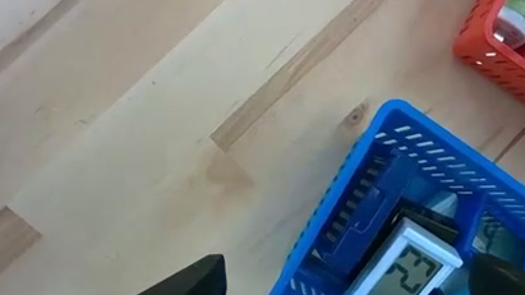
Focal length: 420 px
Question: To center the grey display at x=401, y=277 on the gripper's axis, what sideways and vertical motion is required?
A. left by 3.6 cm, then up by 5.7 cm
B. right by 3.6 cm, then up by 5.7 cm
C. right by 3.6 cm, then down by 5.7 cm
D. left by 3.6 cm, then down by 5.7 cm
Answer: C.

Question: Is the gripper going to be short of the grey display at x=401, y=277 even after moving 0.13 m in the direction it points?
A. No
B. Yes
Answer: A.

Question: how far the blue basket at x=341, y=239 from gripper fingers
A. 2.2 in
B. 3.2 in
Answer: B.

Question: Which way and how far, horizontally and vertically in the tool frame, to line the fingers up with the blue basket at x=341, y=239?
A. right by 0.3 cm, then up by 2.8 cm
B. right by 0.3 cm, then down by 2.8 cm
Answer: B.

